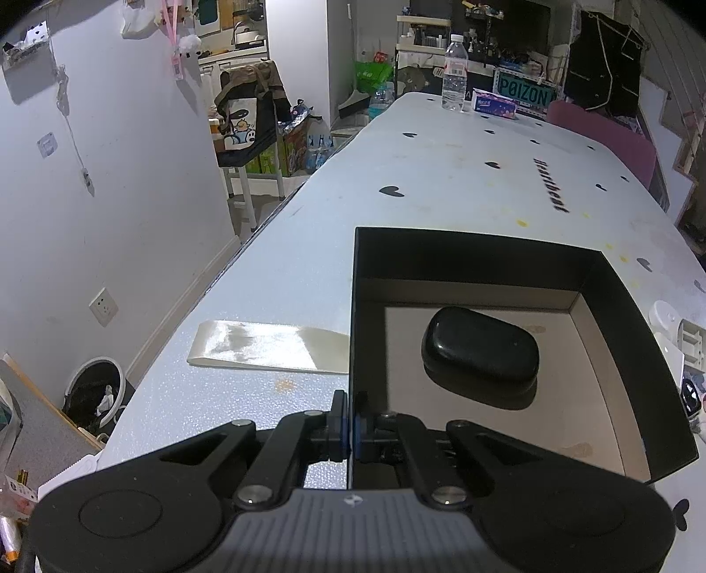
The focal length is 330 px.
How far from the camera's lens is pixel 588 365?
211mm

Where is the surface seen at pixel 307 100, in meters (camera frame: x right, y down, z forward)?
(-0.295, -1.460, 1.804)

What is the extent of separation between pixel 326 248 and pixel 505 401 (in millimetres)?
202

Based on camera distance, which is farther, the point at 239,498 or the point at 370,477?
the point at 370,477

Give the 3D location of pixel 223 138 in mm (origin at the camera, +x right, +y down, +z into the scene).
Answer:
(-546, -776, 1160)

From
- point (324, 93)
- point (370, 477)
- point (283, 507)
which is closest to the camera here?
point (283, 507)

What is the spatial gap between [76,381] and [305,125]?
1957 mm

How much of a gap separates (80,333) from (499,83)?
7.394ft

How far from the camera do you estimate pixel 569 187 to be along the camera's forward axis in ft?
1.43

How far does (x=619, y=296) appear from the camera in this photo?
181 mm

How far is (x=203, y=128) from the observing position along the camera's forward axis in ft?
3.28

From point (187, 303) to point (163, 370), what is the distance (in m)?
1.13

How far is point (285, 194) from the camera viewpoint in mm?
1808

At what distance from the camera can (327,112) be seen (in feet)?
6.01

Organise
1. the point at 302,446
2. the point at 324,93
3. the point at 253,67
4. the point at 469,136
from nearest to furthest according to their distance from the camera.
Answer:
the point at 302,446
the point at 469,136
the point at 253,67
the point at 324,93

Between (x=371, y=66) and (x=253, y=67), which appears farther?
(x=371, y=66)

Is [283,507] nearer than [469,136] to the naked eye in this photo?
Yes

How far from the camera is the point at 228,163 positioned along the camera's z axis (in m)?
1.24

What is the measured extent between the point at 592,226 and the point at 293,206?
1.323ft

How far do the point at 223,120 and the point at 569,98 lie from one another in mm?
1797

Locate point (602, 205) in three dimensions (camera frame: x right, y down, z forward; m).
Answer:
(0.421, -0.196, 0.409)

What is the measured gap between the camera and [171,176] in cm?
94.3

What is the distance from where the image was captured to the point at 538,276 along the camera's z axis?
22.1cm
